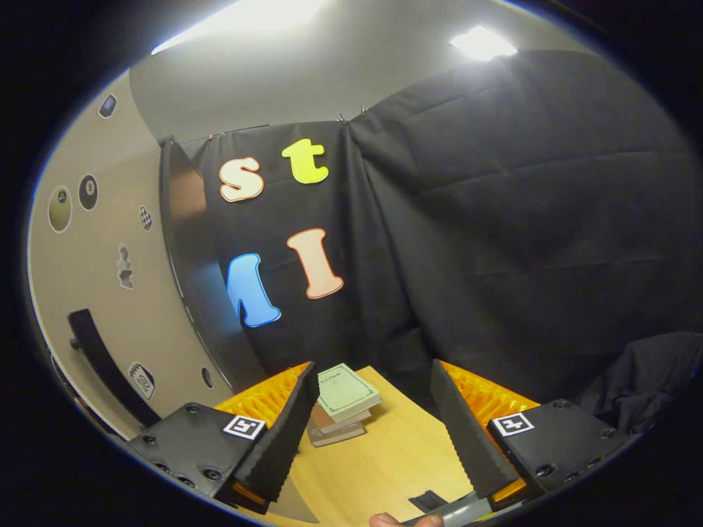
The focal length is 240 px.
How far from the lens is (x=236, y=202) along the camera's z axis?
0.828 m

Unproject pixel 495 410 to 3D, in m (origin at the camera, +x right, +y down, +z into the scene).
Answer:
(0.063, 0.076, 0.071)

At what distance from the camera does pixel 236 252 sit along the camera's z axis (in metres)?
0.813

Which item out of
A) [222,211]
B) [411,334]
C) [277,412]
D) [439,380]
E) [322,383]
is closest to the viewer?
[277,412]

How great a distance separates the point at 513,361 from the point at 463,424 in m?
0.861

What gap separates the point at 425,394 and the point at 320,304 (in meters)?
0.733

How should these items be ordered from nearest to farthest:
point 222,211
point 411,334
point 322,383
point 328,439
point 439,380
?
1. point 439,380
2. point 328,439
3. point 322,383
4. point 222,211
5. point 411,334

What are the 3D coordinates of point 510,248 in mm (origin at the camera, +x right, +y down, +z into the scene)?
(504, -58, 625)

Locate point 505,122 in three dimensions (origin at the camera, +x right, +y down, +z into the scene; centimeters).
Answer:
(49.0, -53.9, 51.1)

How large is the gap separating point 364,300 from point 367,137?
0.860 metres

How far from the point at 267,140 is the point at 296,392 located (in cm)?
115.8

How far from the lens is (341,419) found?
0.502 m

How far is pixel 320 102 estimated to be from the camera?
1070 millimetres

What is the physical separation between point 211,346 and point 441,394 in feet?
1.373

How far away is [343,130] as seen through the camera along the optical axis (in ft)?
3.460

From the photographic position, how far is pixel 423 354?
3.139 feet

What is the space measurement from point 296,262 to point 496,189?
0.799 meters

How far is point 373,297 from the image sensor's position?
1.013m

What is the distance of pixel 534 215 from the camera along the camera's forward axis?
1.780ft

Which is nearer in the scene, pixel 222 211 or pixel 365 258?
pixel 222 211

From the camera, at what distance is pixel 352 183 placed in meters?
1.012

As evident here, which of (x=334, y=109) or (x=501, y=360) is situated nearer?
(x=501, y=360)

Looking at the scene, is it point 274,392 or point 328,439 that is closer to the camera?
point 274,392
